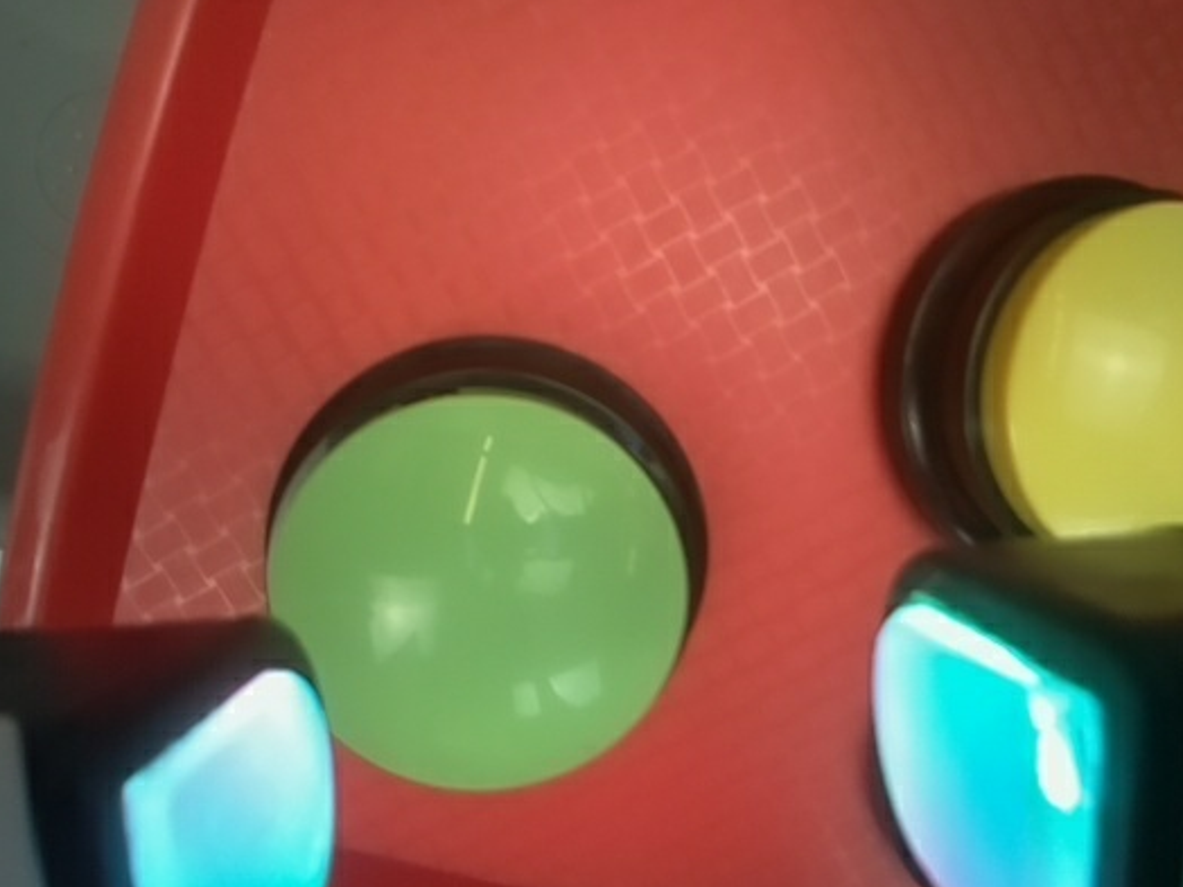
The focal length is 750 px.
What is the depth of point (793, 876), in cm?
17.2
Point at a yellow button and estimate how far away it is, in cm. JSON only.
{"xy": [1143, 375], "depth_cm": 12.5}
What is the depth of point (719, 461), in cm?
15.9
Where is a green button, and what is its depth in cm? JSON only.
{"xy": [482, 581], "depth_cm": 11.4}
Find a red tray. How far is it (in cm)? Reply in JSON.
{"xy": [646, 111], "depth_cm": 15.0}
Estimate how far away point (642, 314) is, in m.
0.154
